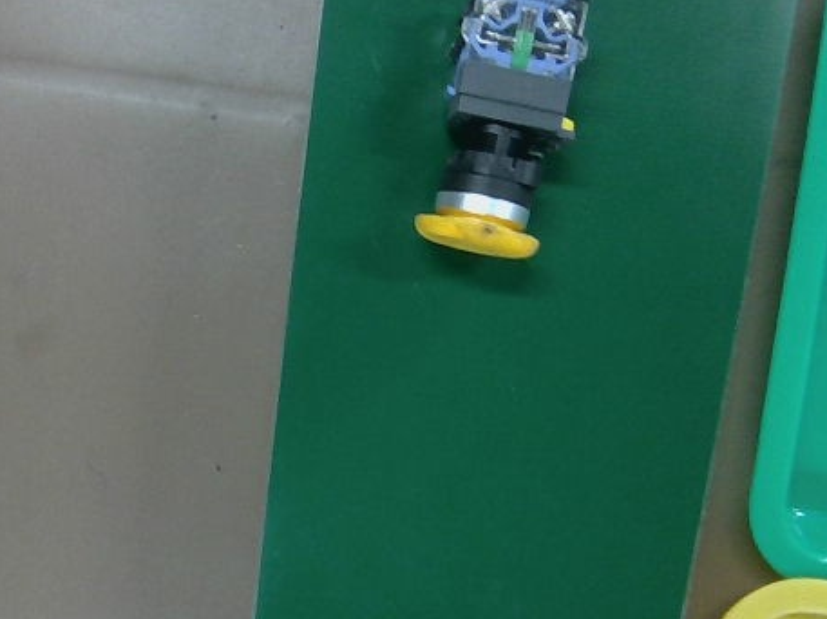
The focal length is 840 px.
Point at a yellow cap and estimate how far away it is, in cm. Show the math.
Location: (460, 230)
Edge pixels: (415, 218), (538, 249)
Apparent span = √((538 - 415)² + (249 - 218)²) = 127 px
True span ≈ 4.0 cm
Depth = focal length · true span / apparent span = 840 · 4.0 / 127 = 26.5 cm
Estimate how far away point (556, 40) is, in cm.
25.4
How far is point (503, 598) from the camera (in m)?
0.290
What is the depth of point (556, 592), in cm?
28.9
